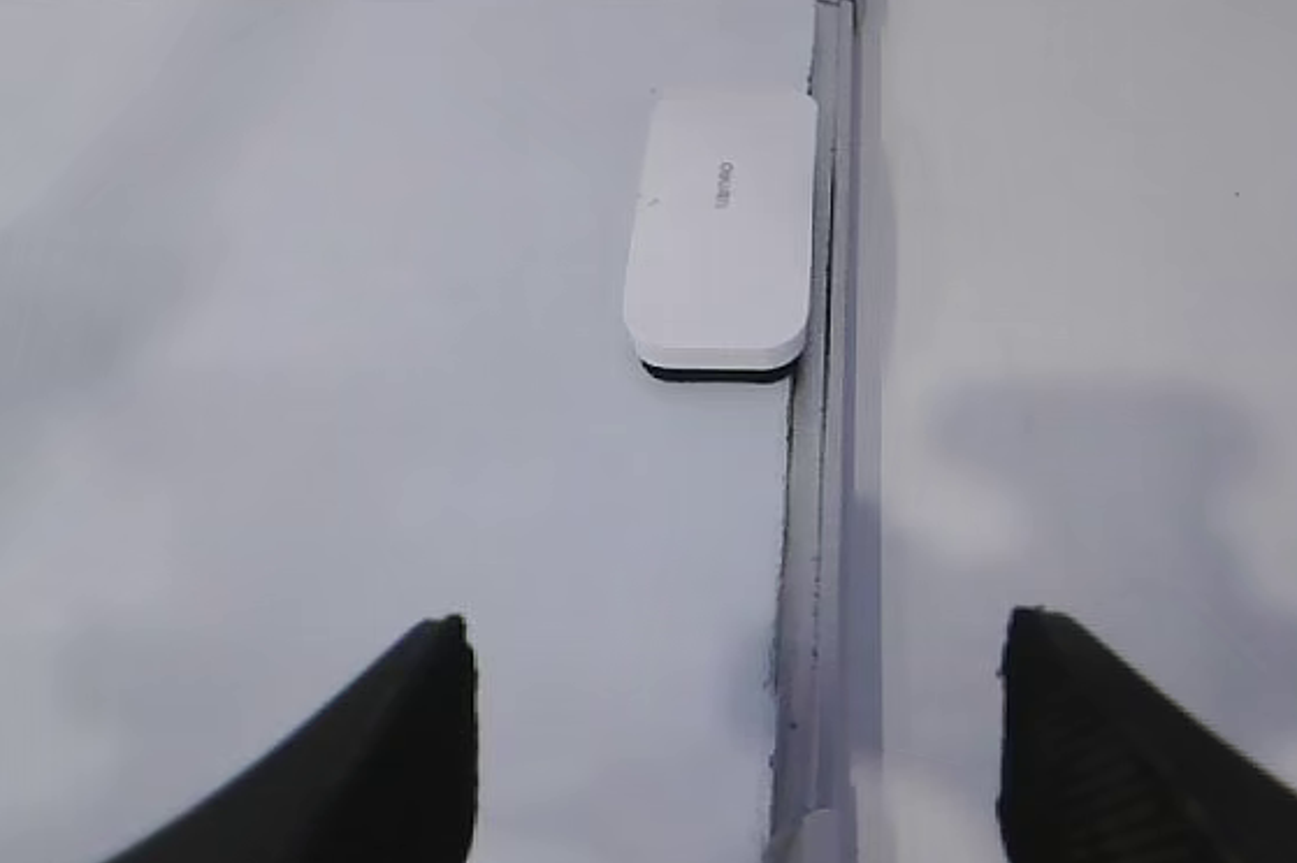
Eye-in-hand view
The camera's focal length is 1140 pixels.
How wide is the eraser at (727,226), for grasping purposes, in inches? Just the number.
2.4
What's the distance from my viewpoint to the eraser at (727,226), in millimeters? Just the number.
388
